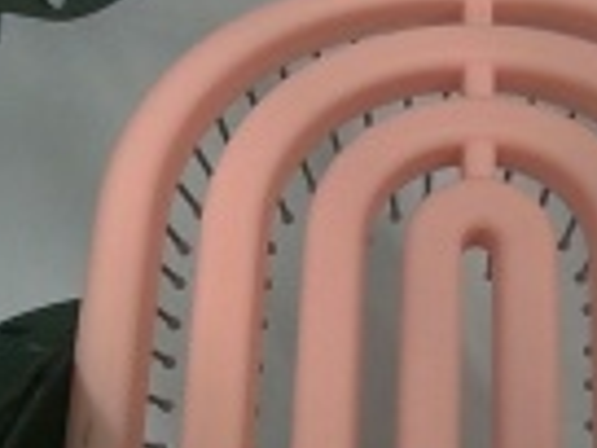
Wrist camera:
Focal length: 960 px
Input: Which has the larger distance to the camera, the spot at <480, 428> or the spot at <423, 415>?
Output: The spot at <480, 428>
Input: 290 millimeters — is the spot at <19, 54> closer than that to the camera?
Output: Yes
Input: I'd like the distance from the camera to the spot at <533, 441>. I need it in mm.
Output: Roughly 72 millimeters
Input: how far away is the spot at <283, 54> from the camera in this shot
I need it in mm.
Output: Roughly 92 millimeters
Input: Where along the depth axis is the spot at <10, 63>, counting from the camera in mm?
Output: Roughly 177 millimeters
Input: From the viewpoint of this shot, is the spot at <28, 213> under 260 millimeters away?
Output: Yes
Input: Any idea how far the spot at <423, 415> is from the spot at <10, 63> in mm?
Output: Roughly 126 millimeters
